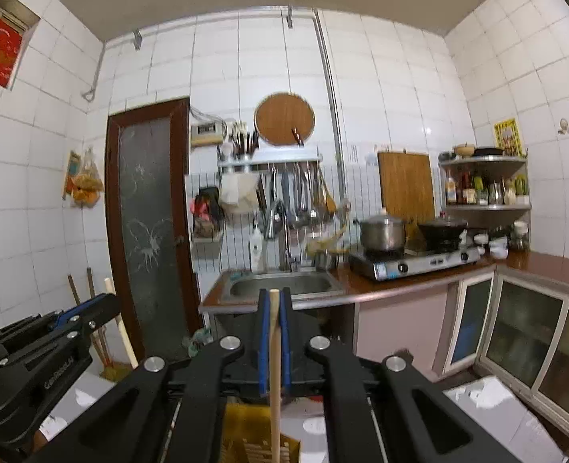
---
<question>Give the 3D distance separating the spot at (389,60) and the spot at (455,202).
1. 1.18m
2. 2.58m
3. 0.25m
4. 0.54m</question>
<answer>1.</answer>
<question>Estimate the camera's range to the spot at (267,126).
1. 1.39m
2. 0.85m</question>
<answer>1.</answer>
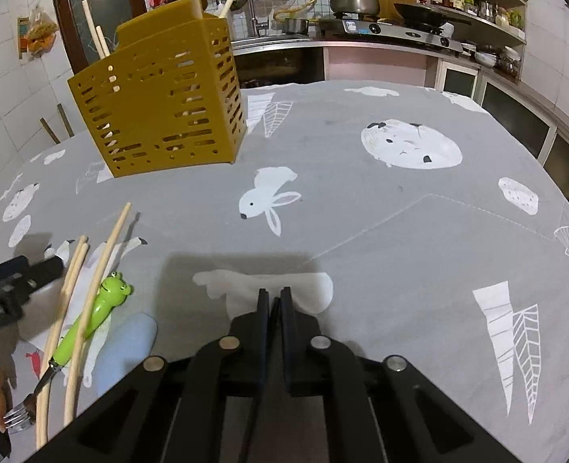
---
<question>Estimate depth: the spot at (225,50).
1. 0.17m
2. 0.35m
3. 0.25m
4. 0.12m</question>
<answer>1.</answer>
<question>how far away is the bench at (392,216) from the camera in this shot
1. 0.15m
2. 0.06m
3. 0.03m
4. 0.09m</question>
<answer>1.</answer>
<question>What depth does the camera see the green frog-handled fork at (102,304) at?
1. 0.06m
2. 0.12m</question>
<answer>2.</answer>
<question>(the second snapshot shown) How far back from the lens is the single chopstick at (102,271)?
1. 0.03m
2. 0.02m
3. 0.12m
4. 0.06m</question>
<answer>3.</answer>
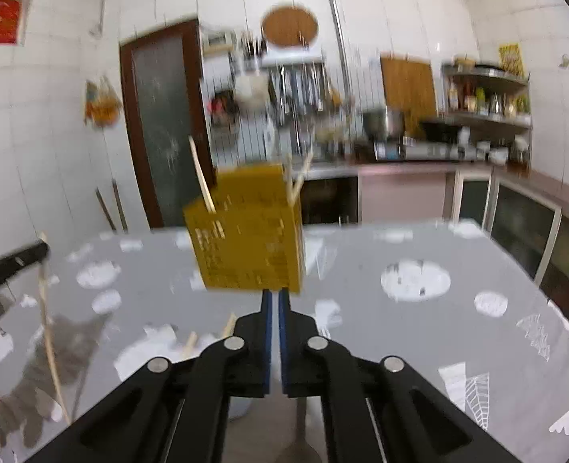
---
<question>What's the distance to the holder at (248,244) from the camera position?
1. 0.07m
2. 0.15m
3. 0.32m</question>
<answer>3.</answer>
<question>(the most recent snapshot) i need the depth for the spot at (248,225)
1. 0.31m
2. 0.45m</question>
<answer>1.</answer>
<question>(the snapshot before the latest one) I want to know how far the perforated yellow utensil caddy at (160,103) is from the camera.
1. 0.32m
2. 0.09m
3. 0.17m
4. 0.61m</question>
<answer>3.</answer>
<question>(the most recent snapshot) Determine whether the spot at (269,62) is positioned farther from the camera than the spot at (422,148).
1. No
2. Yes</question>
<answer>2.</answer>
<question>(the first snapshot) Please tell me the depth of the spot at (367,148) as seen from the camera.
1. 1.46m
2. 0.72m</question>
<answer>1.</answer>
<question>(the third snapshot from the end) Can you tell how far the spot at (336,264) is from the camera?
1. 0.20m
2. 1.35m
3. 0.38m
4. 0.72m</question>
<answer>2.</answer>
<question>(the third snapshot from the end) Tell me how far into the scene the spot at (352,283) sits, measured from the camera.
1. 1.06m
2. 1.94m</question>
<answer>1.</answer>
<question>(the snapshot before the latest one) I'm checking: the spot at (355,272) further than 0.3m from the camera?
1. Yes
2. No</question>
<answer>2.</answer>
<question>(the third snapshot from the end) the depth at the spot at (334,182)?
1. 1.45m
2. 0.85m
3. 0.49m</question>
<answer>1.</answer>
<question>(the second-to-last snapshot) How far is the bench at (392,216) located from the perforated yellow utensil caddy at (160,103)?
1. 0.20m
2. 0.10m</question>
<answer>1.</answer>
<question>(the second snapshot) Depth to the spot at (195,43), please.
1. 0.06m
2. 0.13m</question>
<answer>2.</answer>
